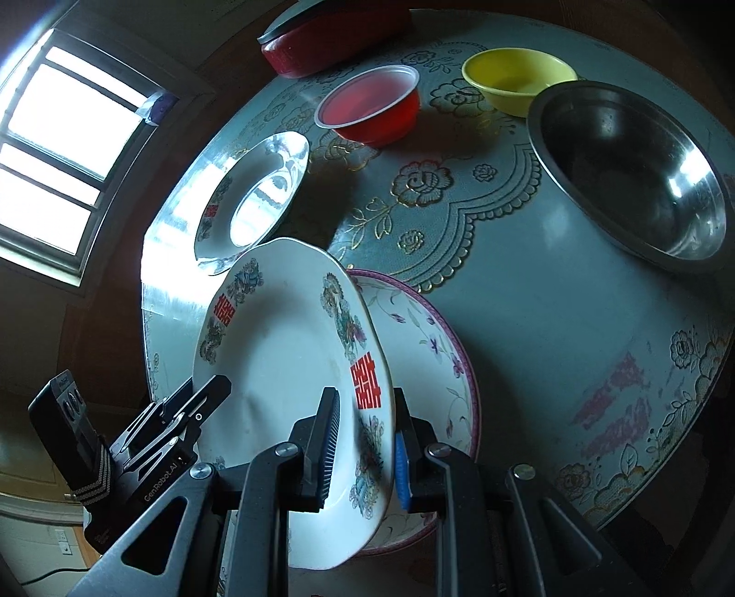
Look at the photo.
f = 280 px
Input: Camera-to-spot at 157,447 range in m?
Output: About 0.137 m
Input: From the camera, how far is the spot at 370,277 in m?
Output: About 0.188 m
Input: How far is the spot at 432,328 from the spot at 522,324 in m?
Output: About 0.061 m
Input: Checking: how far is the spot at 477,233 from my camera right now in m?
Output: About 0.191 m
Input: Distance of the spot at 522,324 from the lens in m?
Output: About 0.162 m
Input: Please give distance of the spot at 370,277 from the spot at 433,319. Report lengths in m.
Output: About 0.052 m
